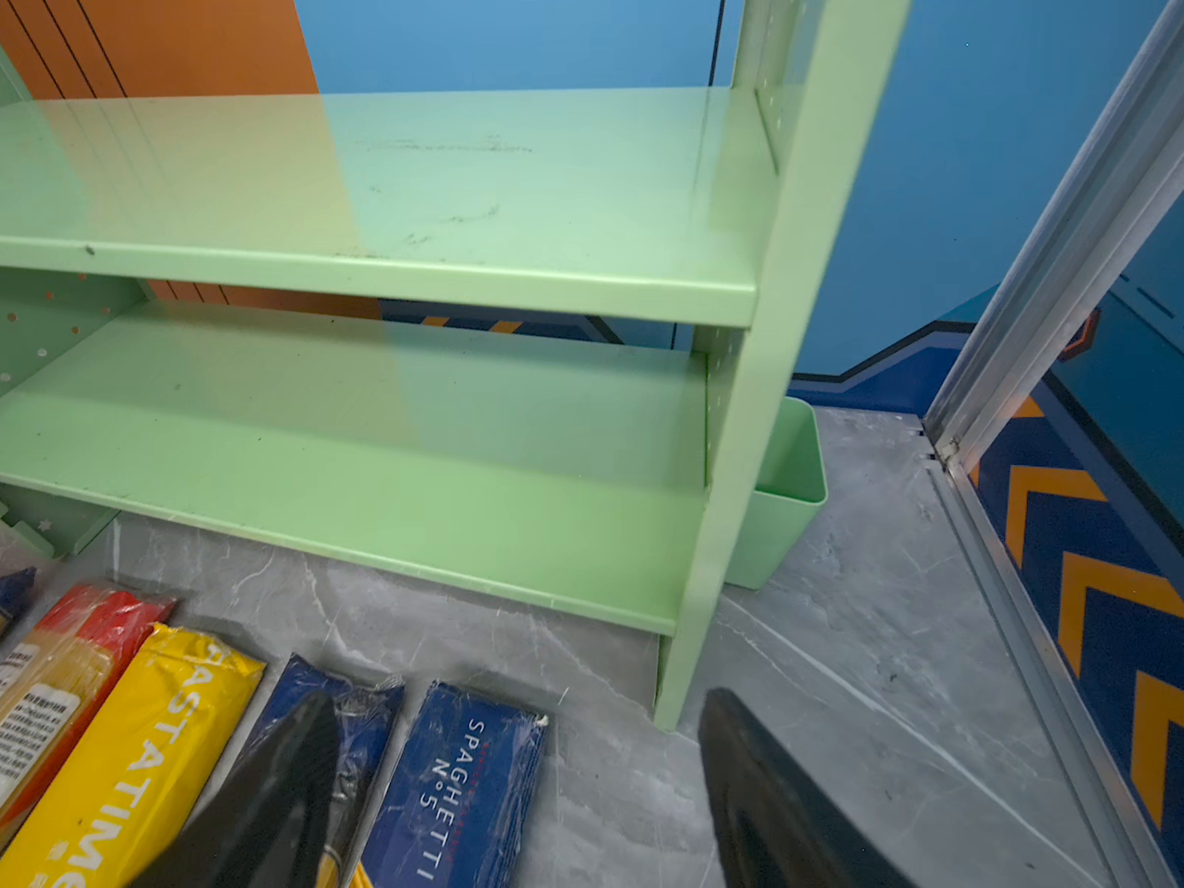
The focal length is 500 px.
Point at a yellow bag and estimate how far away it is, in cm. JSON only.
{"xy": [116, 806], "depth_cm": 27.1}
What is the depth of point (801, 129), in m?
0.095
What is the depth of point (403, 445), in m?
0.307
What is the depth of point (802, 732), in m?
0.297
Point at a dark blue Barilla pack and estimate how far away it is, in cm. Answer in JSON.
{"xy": [447, 834], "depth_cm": 24.5}
